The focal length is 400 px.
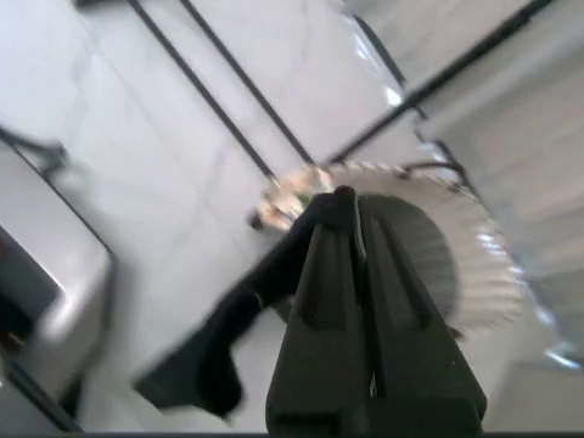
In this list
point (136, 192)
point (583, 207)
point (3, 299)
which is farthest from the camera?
point (583, 207)

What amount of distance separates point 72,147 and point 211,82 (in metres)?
0.412

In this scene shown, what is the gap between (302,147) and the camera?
1203 mm

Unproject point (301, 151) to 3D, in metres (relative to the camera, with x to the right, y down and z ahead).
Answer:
(0.030, -0.205, 1.200)

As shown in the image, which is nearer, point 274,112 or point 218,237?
point 218,237

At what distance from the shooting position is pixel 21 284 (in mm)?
616

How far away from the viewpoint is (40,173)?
2.212ft

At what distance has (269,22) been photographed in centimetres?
129.4

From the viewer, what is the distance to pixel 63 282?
63.3cm

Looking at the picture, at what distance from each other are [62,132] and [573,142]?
1.388m

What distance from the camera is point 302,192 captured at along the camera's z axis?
0.606m

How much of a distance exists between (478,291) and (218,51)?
973 mm

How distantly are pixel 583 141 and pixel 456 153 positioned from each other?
0.422 meters

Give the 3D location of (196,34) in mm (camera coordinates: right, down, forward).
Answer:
(-276, -536, 1159)

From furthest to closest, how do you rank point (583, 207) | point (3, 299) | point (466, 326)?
point (583, 207) > point (466, 326) > point (3, 299)

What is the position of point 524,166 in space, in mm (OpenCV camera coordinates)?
(788, -179, 1277)

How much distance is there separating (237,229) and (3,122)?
0.565m

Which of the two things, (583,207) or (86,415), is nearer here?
(86,415)

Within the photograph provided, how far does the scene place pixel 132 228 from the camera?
94.2 centimetres

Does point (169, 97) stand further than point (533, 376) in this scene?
No

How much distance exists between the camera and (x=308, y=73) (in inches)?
51.53

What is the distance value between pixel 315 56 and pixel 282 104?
25.3 centimetres

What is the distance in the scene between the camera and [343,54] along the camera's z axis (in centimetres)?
140.5
